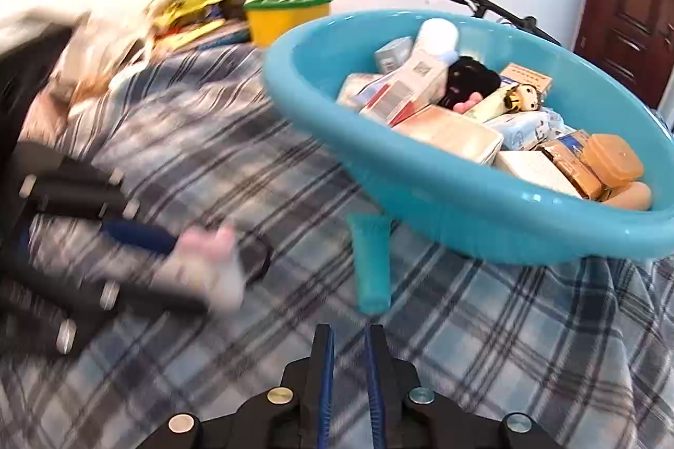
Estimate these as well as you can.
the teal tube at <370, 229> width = 20 mm
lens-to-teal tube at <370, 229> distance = 189 mm
